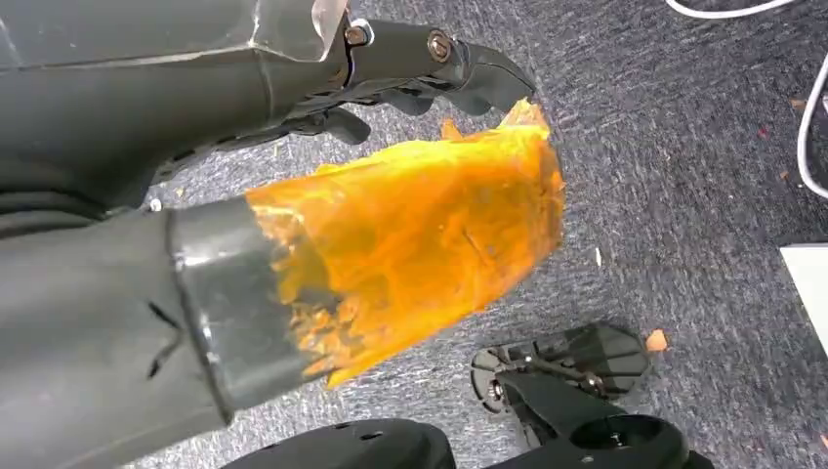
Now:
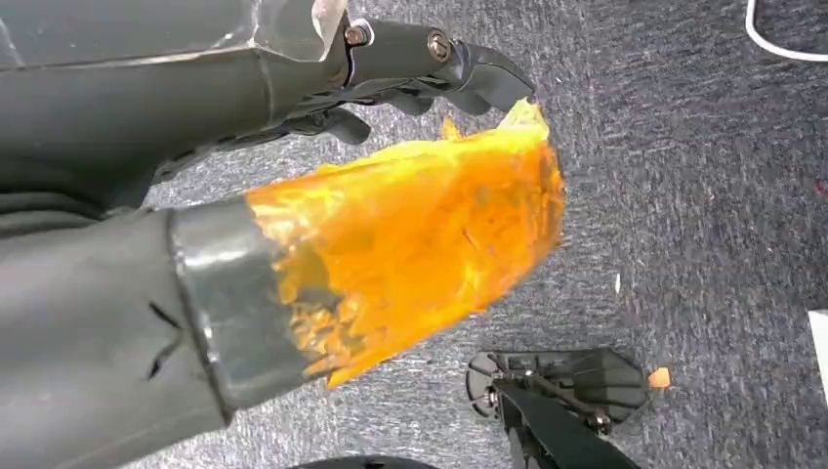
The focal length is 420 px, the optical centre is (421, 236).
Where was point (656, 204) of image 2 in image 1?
[619, 174]
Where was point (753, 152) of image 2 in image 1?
[696, 110]
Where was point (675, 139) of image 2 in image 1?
[623, 110]
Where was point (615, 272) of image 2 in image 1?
[594, 246]
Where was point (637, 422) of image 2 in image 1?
[644, 389]
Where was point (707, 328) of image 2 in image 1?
[690, 283]
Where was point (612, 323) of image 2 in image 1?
[601, 297]
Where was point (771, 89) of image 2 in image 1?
[700, 49]
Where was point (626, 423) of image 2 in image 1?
[633, 392]
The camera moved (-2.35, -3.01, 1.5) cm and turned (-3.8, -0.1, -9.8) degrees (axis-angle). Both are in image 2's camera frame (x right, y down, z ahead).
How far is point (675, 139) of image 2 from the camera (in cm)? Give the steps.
In image 1: (623, 110)
Lens distortion: small
With the camera's turn undone = (623, 110) rotated by (3.8, 0.1, 9.8) degrees = (649, 116)
Shift in x = 649 - 675 = -26 px
Pixels from centre = 649 - 421 = 228 px
Depth = (focal length × move right - pixels from centre × move ahead) / shift = (420 × (-2.35) - 228 × 1.5) / (-26) = (-987 - 342) / (-26) = -1329 / (-26) = 51.1 cm
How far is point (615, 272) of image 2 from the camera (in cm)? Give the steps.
In image 1: (594, 246)
Lens distortion: small
With the camera's turn undone = (594, 246) rotated by (3.8, 0.1, 9.8) degrees = (593, 248)
Shift in y = 248 - 272 = -24 px
Pixels from centre = 248 - 236 = 12 px
Depth = (focal length × move down - pixels from centre × move ahead) / shift = (420 × (-3.01) - 12 × 1.5) / (-24) = (-1264.2 - 18) / (-24) = -1282.2 / (-24) = 53.4 cm
